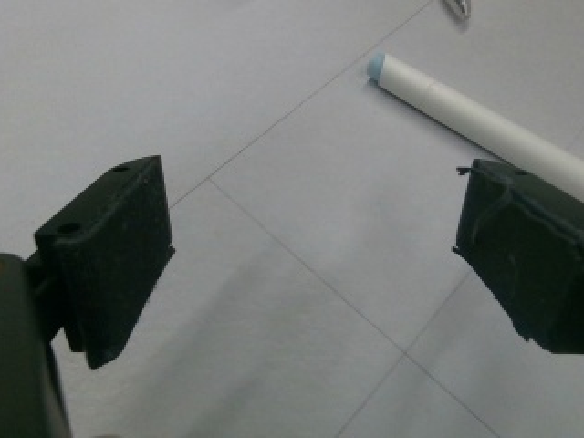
Looking through the camera, the spot at (444, 121) is about 15.5 cm away.
For the spot at (575, 208) versus the spot at (19, 183), the deeper object is the spot at (19, 183).
Of the spot at (55, 73) and the spot at (396, 333), the one in front from the camera's view is the spot at (396, 333).
